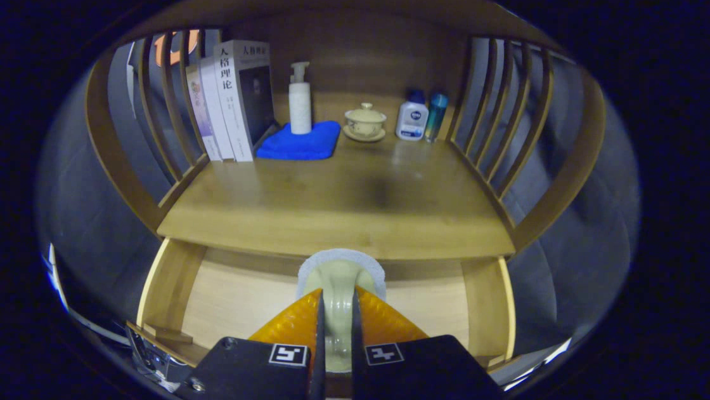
**Find a soft blue cloth. Give the pixel, then the depth in m. It may not be in the frame, in which case answer "N/A".**
(303, 142), 0.346 meters

**The open drawer at pixel (233, 294) or the spot at (418, 115): which one is nearer the camera? It may not be in the frame, in which case answer "N/A".**
Looks like the open drawer at pixel (233, 294).

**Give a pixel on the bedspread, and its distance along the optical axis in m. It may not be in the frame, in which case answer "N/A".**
N/A

